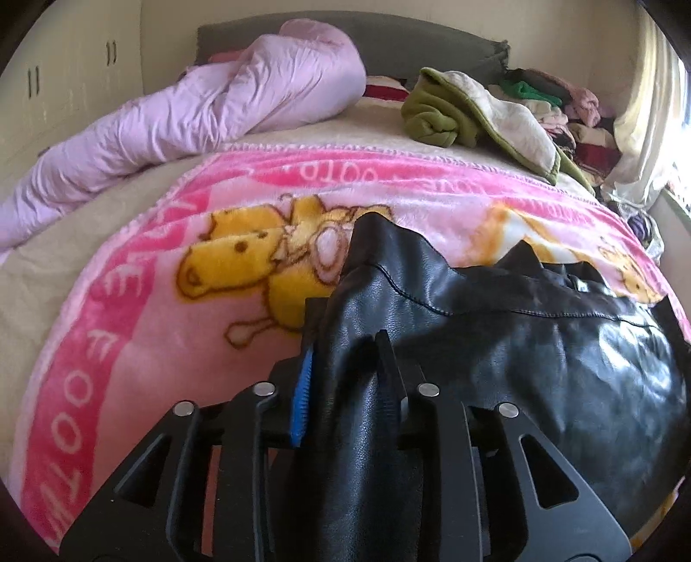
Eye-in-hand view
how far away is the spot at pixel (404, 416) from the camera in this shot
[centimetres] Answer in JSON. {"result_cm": 6.7}
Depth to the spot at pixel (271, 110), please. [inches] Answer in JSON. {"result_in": 20.5}
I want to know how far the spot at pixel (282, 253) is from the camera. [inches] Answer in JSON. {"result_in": 8.8}
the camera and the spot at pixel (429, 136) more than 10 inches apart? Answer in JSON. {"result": true}
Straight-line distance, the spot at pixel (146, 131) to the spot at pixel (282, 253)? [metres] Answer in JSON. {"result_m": 0.448}
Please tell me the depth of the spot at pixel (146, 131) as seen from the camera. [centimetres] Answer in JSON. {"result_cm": 35.6}
